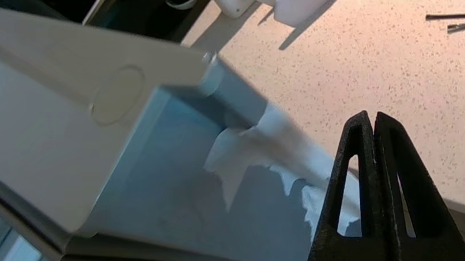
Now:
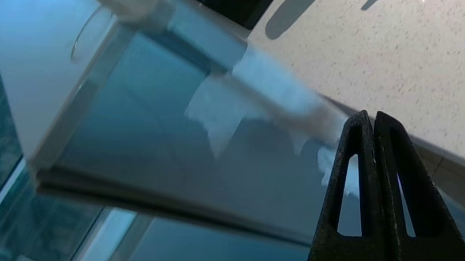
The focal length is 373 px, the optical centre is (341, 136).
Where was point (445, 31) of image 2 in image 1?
[362, 68]
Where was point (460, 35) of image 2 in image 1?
[377, 72]
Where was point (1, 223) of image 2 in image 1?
out of view
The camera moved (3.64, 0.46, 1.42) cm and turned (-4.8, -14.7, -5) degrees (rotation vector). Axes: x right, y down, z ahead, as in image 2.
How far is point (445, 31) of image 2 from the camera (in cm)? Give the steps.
Match in image 1: (362, 68)
Lens distortion: small
With the camera's turn undone = (362, 68) rotated by (4.8, 14.7, 5) degrees = (471, 37)
Shift in x = 471 - 445 = 26 px
Pixels from centre = 471 - 341 = 130 px
Depth = (focal length * move right - pixels from centre * move ahead) / shift = (373 * 3.64 - 130 * 1.42) / 26 = (1357.72 - 184.6) / 26 = 1173.12 / 26 = 45.1 cm
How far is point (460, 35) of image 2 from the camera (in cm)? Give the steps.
Match in image 1: (377, 72)
Lens distortion: small
With the camera's turn undone = (377, 72) rotated by (4.8, 14.7, 5) degrees = (487, 42)
Shift in x = 487 - 460 = 27 px
Pixels from centre = 487 - 341 = 146 px
Depth = (focal length * move right - pixels from centre * move ahead) / shift = (373 * 3.64 - 146 * 1.42) / 27 = (1357.72 - 207.32) / 27 = 1150.4 / 27 = 42.6 cm
